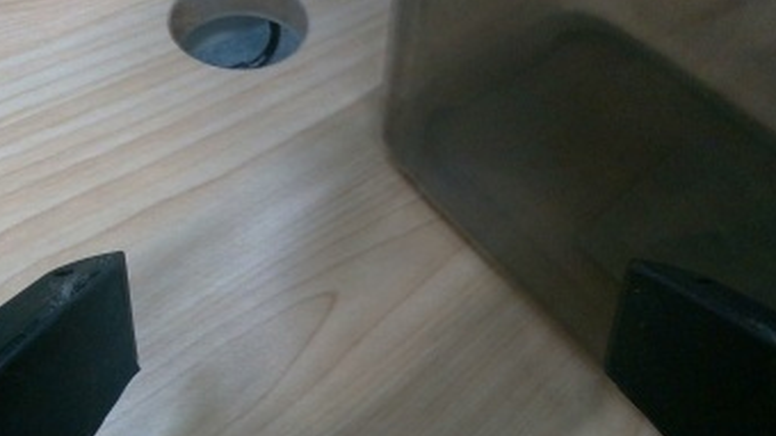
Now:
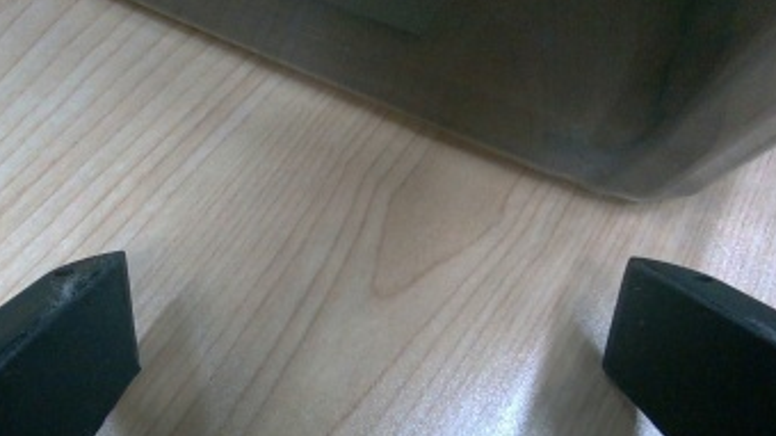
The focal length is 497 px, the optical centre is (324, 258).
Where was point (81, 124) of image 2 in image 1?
out of view
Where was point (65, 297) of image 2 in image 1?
on the gripper
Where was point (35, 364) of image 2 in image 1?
on the gripper
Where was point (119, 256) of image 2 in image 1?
on the gripper
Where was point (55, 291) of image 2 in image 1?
on the gripper
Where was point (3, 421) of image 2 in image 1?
on the gripper
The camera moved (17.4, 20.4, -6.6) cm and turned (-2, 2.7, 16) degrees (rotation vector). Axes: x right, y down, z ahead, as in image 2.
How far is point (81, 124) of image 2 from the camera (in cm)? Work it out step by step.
Same point in image 1: out of view, so can't triangulate
Depth ≈ 12.1 cm
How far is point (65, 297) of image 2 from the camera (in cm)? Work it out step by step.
Same point in image 1: it moves with the camera, so can't triangulate
Depth ≈ 6.9 cm
